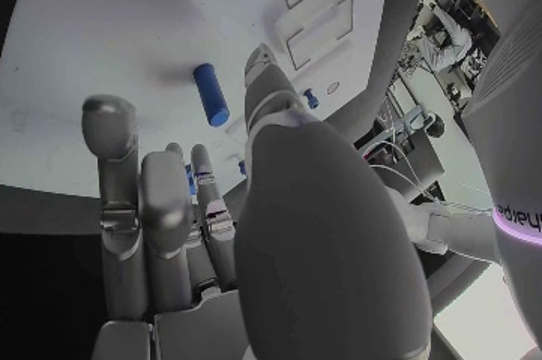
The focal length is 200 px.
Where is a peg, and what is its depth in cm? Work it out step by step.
Pixel: (209, 95)
Endpoints: (201, 65), (221, 124)
Apparent span = sqrt((221 - 201)**2 + (124 - 65)**2) = 62 px
Real span ~ 3.8 cm
Depth = focal length * real span / apparent span = 200 * 3.8 / 62 = 12.3 cm
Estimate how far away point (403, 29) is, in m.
0.24
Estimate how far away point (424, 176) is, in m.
1.20
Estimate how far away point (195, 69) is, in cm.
13.4
